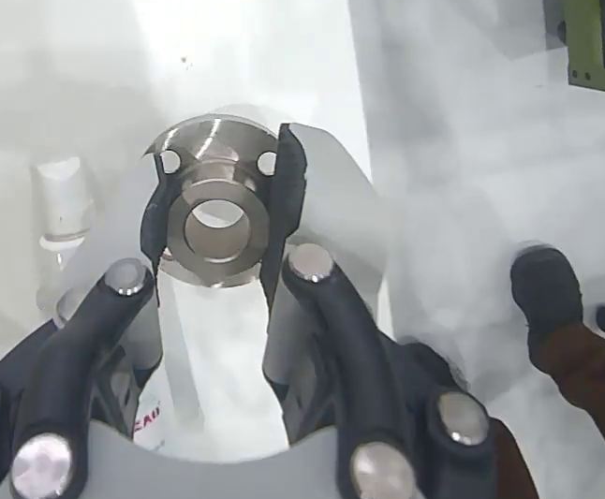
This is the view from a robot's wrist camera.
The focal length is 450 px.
Question: Which is farther away in this picture, the spot at 62,195 or the spot at pixel 143,203?
Answer: The spot at 62,195 is the more distant one.

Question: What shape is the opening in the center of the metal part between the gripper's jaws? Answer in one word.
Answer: Round

Question: camera to the spot at pixel 88,113 distance pls
(Unit: millimeters)
Answer: Maybe 149 millimeters.

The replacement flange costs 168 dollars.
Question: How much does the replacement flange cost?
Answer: 168 dollars

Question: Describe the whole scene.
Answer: A gripper with dark linkages and pale fingers holds a shiny metal flanged ring over a white surface. A person's foot in a dark shoe is visible on the pale floor to the right, and part of a green object shows in the top right corner.

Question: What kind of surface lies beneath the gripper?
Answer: A plain white surface

